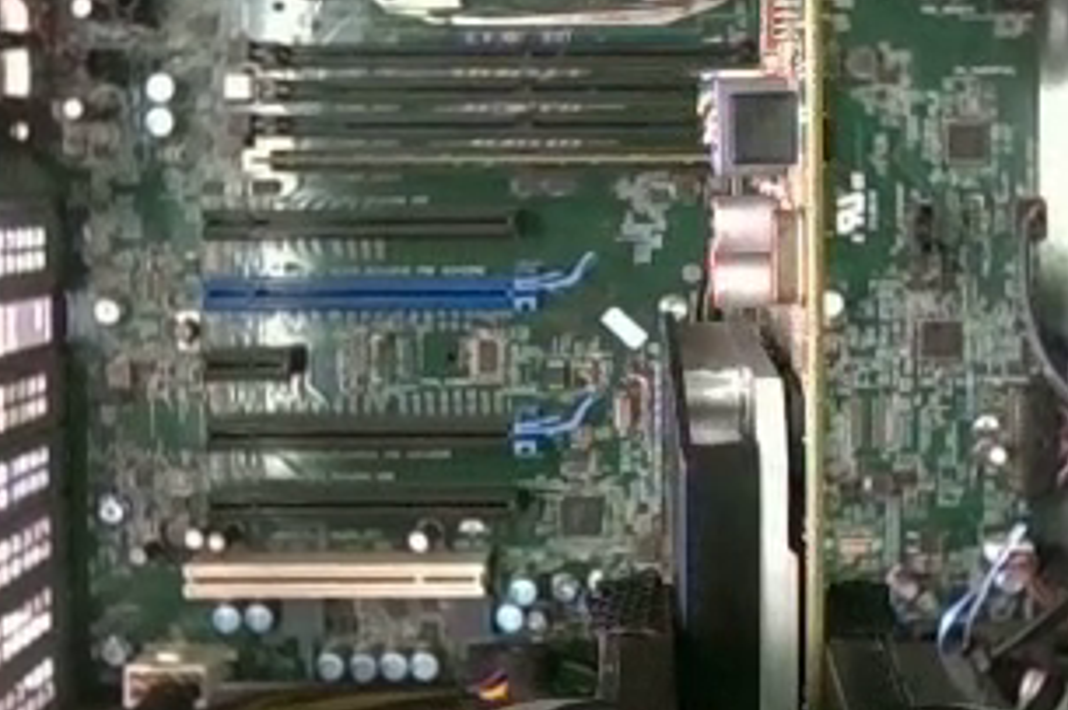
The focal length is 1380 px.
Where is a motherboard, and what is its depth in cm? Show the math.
Pixel: (432, 110)
Edge pixels: (58, 145), (1035, 113)
Size in the image = sqrt((1035 - 58)**2 + (145 - 113)**2) = 978 px
Actual size ~ 28.5 cm
Distance = focal length * actual size / size in the image = 1380 * 28.5 / 978 = 40.2 cm
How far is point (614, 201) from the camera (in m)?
0.403
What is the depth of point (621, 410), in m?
0.403
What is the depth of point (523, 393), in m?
0.404
